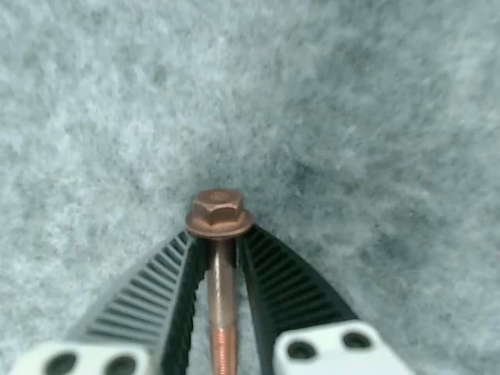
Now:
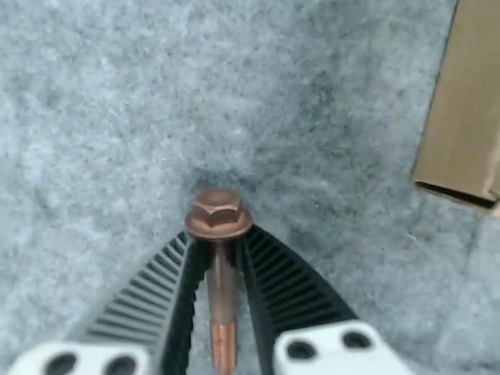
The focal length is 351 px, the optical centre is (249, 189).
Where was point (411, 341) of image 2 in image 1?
[478, 359]
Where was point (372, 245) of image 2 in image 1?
[458, 261]
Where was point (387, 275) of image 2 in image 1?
[467, 292]
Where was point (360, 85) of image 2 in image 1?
[473, 91]
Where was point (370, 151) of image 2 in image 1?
[473, 163]
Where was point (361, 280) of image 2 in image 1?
[441, 295]
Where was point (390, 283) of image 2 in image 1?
[469, 301]
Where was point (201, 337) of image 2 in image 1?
hidden
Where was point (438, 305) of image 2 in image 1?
out of view
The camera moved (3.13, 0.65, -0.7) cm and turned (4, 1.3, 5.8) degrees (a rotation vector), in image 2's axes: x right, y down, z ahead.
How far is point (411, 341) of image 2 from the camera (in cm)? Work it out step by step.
Match in image 1: (478, 359)
Lens distortion: small
Without the rotation = (478, 359) rotated by (-4, -1.3, -5.8) degrees = (492, 363)
Parallax in x = 492 - 411 = 81 px
Pixels from centre = 492 - 249 = 243 px
Depth = (focal length × move right - pixels from centre × move ahead) / parallax = (351 × 3.13 - 243 × (-0.7)) / 81 = (1098.63 - (-170.1)) / 81 = 1268.73 / 81 = 15.7 cm
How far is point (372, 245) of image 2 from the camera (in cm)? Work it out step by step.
Match in image 1: (458, 261)
Lens distortion: small
Without the rotation = (458, 261) rotated by (-4, -1.3, -5.8) degrees = (458, 264)
Parallax in x = 458 - 372 = 86 px
Pixels from centre = 458 - 249 = 209 px
Depth = (focal length × move right - pixels from centre × move ahead) / parallax = (351 × 3.13 - 209 × (-0.7)) / 86 = (1098.63 - (-146.3)) / 86 = 1244.93 / 86 = 14.5 cm
